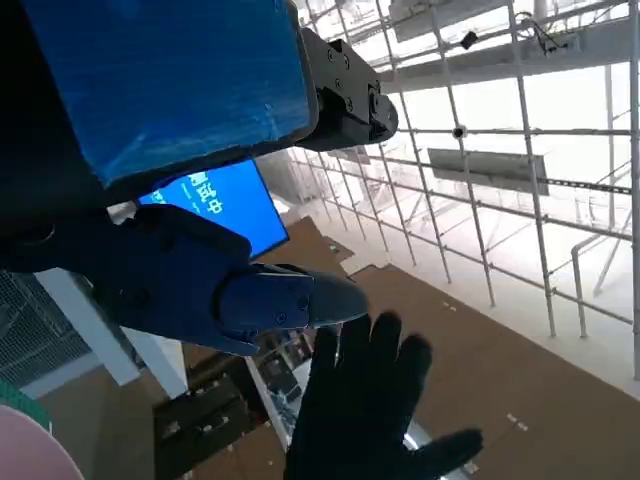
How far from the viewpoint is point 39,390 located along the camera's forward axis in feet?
3.615

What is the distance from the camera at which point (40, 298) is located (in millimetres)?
1067

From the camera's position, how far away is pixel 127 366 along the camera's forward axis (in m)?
0.967

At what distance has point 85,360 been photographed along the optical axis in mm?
1119

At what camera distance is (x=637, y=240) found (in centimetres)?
209.6

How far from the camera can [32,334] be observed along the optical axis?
42.51 inches

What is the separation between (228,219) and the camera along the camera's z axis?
112.9 cm
